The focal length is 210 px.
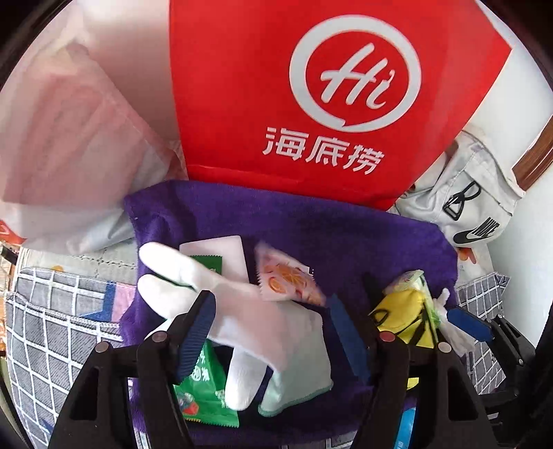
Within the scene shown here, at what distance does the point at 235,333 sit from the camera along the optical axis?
4.14 inches

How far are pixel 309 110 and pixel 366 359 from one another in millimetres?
137

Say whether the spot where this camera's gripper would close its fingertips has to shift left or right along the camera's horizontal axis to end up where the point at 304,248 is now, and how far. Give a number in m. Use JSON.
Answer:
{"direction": "right", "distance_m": 0.030}

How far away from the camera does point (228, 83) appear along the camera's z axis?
0.098m

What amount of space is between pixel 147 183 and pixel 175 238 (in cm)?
5.5

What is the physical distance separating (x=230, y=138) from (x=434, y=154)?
6.91 inches

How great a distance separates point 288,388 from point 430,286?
21.3 cm

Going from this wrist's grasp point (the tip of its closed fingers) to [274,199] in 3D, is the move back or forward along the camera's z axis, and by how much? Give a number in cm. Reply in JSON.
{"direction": "forward", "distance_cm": 5.6}

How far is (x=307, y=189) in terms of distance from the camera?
189 millimetres

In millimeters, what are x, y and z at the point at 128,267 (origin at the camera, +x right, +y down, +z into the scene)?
(-136, 26, 164)

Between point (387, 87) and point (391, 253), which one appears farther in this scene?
point (391, 253)

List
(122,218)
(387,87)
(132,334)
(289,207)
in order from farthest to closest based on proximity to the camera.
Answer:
(289,207), (122,218), (132,334), (387,87)

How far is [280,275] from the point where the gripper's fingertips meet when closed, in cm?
2.5

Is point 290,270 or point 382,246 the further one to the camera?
point 382,246

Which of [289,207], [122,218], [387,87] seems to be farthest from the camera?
[289,207]

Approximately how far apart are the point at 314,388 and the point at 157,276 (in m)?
0.141

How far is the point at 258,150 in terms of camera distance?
15.0 cm

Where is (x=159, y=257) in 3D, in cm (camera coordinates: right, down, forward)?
(-7.4, 1.2, 12.4)

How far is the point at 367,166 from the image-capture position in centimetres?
15.9

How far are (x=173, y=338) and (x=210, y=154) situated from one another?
0.137 metres

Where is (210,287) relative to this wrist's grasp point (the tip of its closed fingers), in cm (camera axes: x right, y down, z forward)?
(-3.7, -0.7, -1.0)

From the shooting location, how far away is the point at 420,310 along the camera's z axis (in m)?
0.155

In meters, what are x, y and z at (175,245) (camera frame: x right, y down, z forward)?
(-0.080, 0.005, 0.160)

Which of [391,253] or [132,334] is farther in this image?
[391,253]

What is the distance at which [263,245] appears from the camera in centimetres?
18.9

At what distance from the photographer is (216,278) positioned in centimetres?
12.5

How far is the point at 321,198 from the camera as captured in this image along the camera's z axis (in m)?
0.199
